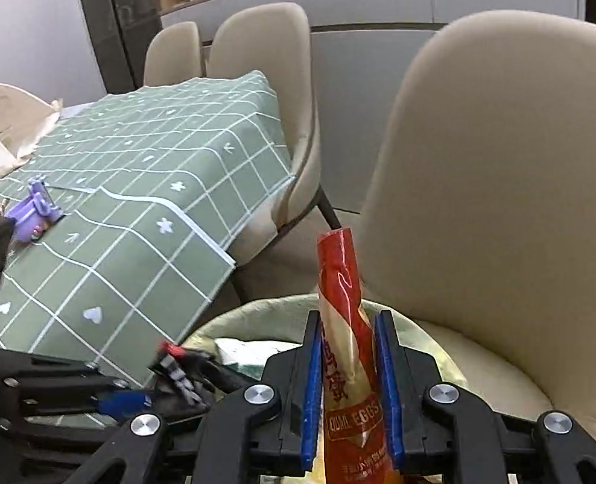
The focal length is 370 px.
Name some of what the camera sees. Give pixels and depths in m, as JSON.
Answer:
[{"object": "red pouch", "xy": [351, 380], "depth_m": 0.100}]

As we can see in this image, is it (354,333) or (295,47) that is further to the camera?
(295,47)

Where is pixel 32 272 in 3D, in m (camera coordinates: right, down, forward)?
(-0.252, 0.030, 0.286)

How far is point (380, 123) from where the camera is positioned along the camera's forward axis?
118.5 cm

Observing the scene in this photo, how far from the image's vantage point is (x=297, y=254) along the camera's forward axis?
49.25 inches

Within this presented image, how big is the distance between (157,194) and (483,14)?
401 millimetres

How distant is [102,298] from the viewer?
0.869 feet

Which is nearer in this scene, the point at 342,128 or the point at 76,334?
the point at 76,334

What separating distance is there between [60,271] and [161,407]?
18.4cm

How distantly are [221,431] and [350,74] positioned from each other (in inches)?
48.50

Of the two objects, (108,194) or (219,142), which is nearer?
(108,194)

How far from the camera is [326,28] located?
1085 millimetres

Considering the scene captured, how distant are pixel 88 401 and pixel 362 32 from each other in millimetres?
1169

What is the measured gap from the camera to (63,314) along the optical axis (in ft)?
0.80

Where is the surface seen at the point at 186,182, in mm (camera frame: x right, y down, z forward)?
(-110, -57, 353)

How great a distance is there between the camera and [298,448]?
0.07 metres

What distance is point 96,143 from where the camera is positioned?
53.9 cm

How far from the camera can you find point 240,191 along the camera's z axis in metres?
0.42
